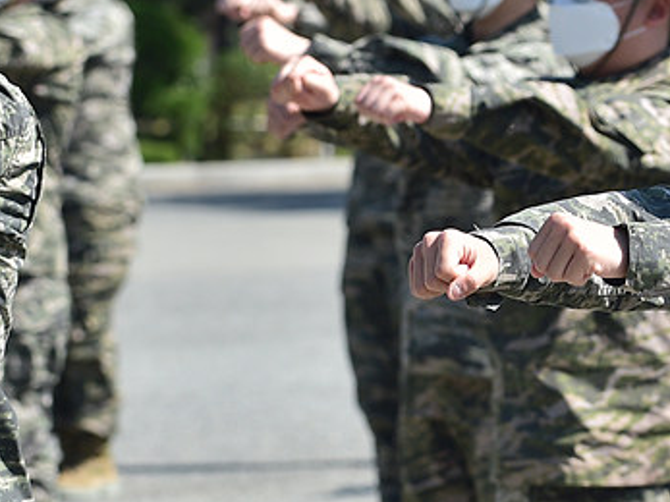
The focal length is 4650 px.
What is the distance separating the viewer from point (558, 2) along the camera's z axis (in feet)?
38.7

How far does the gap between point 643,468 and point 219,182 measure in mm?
50293

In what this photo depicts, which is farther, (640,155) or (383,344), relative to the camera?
(383,344)

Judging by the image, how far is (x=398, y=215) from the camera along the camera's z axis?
15.4 meters

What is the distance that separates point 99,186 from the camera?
21.0m

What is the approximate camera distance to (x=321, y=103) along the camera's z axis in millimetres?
10437

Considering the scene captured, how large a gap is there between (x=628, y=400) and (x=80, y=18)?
7.92 metres

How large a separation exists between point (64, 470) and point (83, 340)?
2.04 ft

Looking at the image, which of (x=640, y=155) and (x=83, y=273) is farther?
(x=83, y=273)

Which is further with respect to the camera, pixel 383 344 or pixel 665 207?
pixel 383 344

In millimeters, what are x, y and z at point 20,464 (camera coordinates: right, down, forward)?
(-633, 430, 9411)

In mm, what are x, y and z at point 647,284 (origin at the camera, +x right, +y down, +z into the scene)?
(444, 48, 6594)

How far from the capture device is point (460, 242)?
656 cm

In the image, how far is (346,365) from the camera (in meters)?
28.8

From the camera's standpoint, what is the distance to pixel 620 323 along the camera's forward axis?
11446mm

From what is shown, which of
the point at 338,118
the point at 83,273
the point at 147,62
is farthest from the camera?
the point at 147,62

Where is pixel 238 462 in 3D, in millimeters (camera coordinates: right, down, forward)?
(-471, 1034, 22795)

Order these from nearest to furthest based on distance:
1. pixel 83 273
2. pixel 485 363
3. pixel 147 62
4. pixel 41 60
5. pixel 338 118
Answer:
pixel 338 118, pixel 485 363, pixel 41 60, pixel 83 273, pixel 147 62

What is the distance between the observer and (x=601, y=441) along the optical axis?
11.2m

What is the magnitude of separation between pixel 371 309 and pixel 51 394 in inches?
75.7

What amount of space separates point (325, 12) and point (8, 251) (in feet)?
29.0

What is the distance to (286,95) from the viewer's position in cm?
1029

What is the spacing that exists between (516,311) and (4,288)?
244 cm
